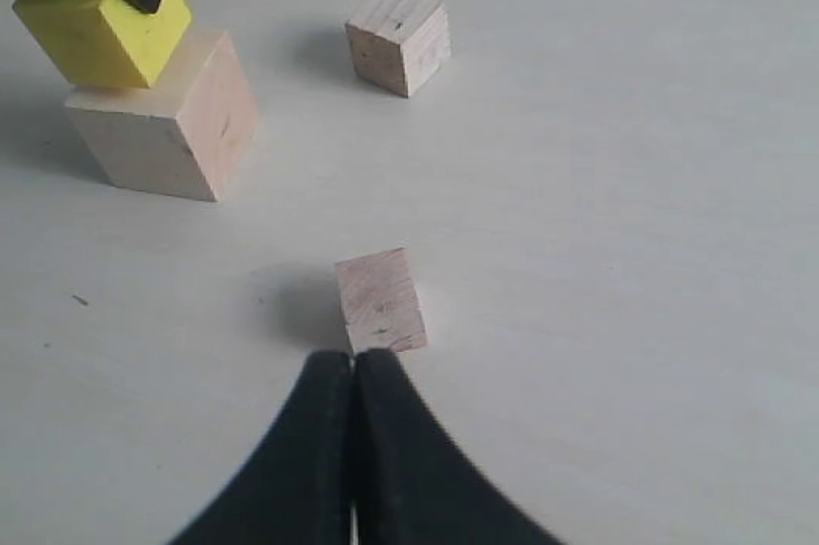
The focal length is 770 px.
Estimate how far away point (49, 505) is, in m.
0.395
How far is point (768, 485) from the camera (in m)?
0.339
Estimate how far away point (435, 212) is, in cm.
46.4
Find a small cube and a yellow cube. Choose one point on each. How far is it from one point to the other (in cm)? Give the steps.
Small cube: at (399, 30), depth: about 49.8 cm
Yellow cube: at (94, 36), depth: about 41.4 cm
Offset across the image: about 17.2 cm
Depth offset = 49.8 - 41.4 = 8.4 cm
Total distance = sqrt(offset across the image^2 + depth offset^2) = sqrt(17.2^2 + 8.4^2) = 19.1 cm
